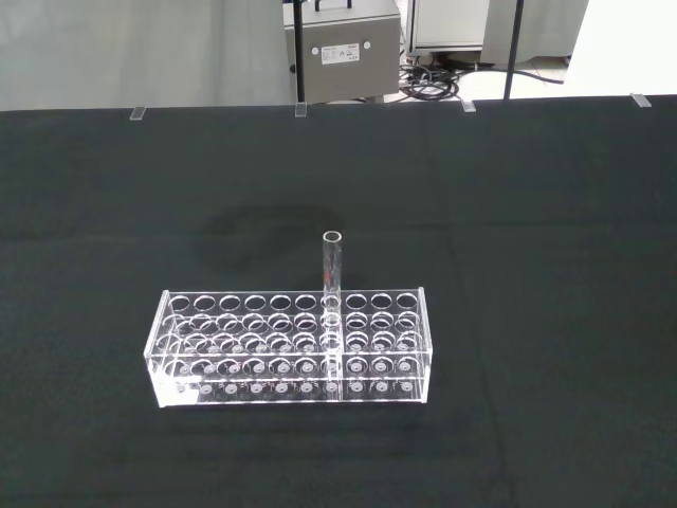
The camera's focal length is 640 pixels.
The camera sees the spot at pixel (136, 303) at a depth of 71.3 centimeters.
In this image, the depth of the spot at pixel (622, 142) is roughly 97.2 centimeters.
The distance from the spot at pixel (460, 289) to the spot at pixel (136, 303) is 36.0 centimeters.
The depth of the spot at pixel (362, 181) is 89.6 centimeters.
The distance of the spot at pixel (362, 181) from the spot at pixel (473, 114) is about 26.4 centimeters.
